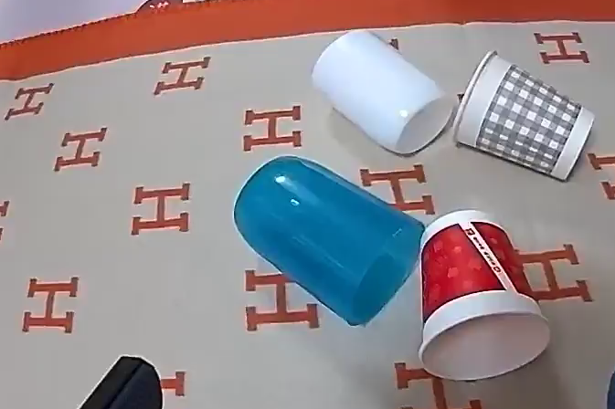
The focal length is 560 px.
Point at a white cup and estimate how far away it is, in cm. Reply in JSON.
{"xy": [381, 90], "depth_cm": 37.6}
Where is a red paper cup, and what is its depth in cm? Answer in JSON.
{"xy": [477, 298], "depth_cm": 26.7}
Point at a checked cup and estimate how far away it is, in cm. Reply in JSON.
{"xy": [527, 118], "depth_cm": 35.1}
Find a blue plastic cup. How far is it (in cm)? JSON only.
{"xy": [322, 239], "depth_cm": 30.3}
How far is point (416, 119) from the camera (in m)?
0.372
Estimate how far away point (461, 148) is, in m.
0.406
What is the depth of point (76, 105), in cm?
45.9
